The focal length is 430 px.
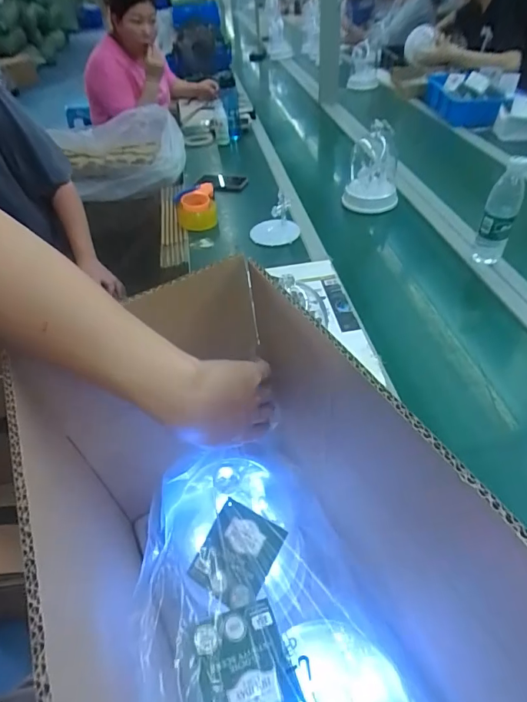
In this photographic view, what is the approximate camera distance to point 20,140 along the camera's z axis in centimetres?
109.6

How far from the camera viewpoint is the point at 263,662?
0.932 ft

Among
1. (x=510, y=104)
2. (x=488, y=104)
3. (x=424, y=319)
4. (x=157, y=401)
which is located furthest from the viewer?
(x=488, y=104)

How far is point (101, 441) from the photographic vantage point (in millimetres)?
451

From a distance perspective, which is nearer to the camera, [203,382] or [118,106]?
[203,382]

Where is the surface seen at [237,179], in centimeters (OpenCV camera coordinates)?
(-8.7, -58.1, 144.9)

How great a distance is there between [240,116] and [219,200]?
0.719 metres

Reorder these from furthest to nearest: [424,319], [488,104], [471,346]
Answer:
1. [488,104]
2. [471,346]
3. [424,319]

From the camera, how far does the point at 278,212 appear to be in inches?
43.63

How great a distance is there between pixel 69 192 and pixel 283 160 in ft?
3.397

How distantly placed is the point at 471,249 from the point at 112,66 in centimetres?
147.5

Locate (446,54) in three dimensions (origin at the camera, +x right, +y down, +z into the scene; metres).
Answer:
(0.991, -1.602, 2.317)

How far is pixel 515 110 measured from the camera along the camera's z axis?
1.598 m

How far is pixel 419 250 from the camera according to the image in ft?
4.258

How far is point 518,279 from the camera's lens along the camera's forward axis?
975 mm

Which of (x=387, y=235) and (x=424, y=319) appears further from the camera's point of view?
(x=387, y=235)

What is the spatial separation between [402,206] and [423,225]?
84 mm

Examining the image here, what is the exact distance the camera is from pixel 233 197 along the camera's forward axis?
134.3cm

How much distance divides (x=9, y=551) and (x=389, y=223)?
4.458 ft

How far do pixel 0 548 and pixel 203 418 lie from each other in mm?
1072

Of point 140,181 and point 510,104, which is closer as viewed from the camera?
point 140,181

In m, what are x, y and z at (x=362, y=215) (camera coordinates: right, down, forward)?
(0.295, -0.406, 1.282)

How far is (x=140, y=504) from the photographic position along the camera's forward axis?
0.507 meters
